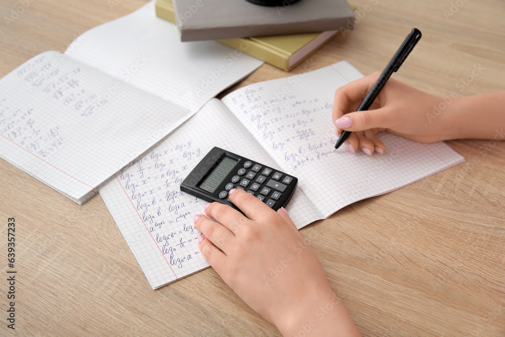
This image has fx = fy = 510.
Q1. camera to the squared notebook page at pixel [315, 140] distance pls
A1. 511 millimetres

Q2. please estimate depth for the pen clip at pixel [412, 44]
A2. 461 millimetres

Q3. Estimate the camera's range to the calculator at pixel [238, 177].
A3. 464 millimetres

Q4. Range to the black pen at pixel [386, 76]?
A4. 481 millimetres

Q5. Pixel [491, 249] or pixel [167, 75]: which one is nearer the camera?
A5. pixel [491, 249]

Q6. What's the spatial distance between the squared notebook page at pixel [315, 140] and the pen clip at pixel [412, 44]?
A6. 127 millimetres

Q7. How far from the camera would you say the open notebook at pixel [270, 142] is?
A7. 507 millimetres

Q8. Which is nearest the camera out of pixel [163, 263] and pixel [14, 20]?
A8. pixel [163, 263]

